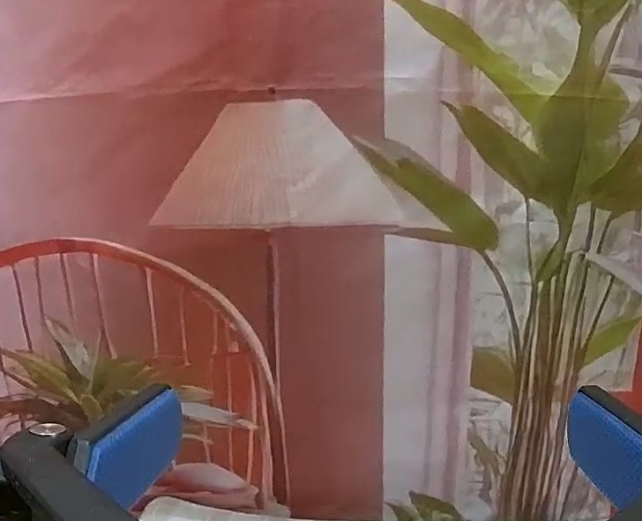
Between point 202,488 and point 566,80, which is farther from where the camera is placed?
point 202,488

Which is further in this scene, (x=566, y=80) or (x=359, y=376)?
(x=359, y=376)

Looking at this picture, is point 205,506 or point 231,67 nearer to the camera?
point 231,67

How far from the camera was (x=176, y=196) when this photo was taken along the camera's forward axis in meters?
0.548

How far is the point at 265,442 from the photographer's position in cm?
68.2

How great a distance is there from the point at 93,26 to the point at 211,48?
0.098 metres

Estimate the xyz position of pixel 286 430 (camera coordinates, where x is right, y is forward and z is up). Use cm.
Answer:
(-3.8, 66.9, -17.8)

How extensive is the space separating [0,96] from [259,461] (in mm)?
455

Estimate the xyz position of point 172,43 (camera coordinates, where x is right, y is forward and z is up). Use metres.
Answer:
(-0.119, 0.484, 0.168)

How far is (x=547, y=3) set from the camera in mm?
477

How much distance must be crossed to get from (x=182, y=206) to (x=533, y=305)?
339 mm

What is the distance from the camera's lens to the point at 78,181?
1.755ft

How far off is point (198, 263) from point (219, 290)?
1.30 inches

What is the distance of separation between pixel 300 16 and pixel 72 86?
19.3 centimetres

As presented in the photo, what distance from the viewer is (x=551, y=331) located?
61.2cm

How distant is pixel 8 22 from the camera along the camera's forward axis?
1.522 feet

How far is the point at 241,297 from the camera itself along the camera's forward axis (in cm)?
59.9

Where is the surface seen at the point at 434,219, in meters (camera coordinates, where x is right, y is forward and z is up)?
(0.098, 0.561, 0.035)

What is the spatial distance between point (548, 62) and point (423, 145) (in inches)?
4.96

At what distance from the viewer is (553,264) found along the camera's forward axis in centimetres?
58.5

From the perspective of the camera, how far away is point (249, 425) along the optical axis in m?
0.673
